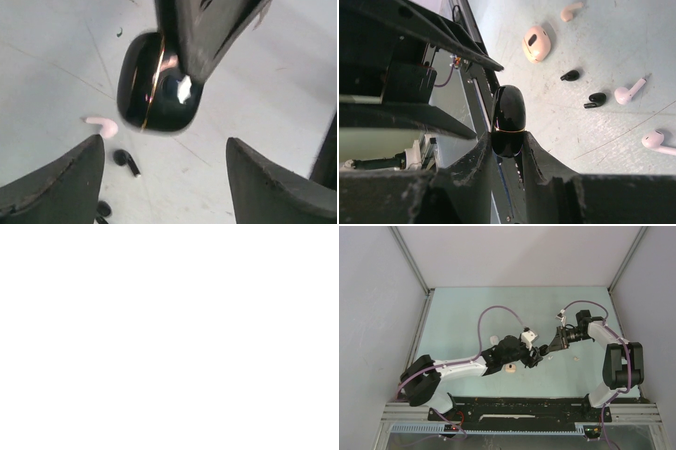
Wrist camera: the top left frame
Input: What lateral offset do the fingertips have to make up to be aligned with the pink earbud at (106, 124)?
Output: left by 5.4 cm
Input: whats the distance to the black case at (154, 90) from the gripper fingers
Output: approximately 2.7 cm
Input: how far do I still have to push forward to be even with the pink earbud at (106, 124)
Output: approximately 8.5 cm
